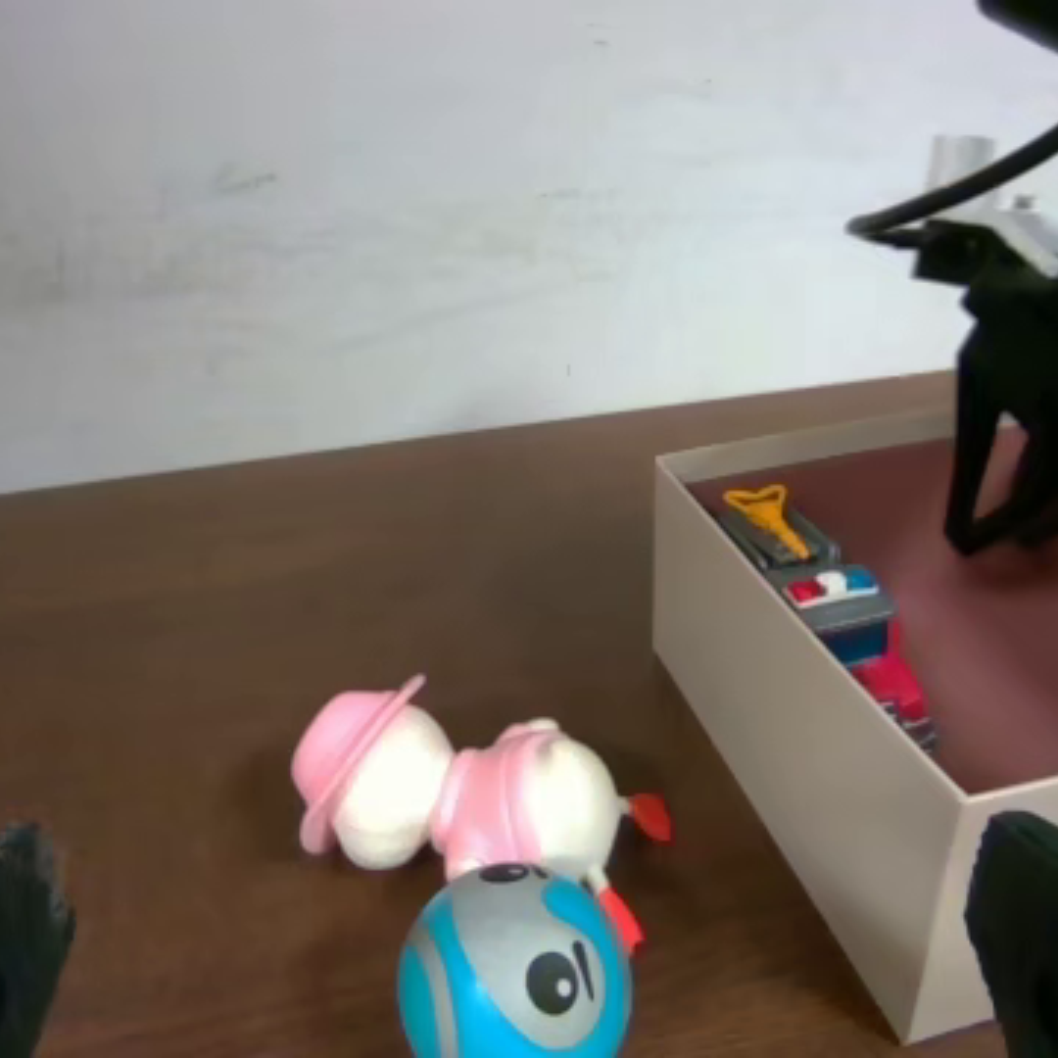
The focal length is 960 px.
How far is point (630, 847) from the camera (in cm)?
31.8
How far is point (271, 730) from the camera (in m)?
0.385
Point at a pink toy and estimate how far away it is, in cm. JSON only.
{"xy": [512, 803], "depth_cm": 28.4}
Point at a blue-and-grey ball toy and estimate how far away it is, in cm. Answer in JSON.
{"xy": [512, 959], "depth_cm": 22.0}
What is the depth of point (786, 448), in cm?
38.2
